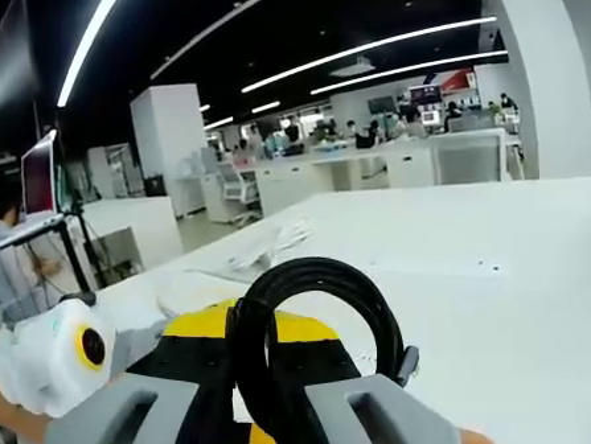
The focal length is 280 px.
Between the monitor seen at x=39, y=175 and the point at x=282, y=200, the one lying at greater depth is the point at x=282, y=200.
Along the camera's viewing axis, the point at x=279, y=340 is 0.09 m out.
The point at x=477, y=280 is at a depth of 0.36 m.
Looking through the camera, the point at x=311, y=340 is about 0.09 m away.
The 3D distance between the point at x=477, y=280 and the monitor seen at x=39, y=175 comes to 1.13 m.
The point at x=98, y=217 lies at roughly 1.93 m from the camera.
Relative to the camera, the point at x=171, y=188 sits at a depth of 4.23 m.
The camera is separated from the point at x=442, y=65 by 4.28 m.
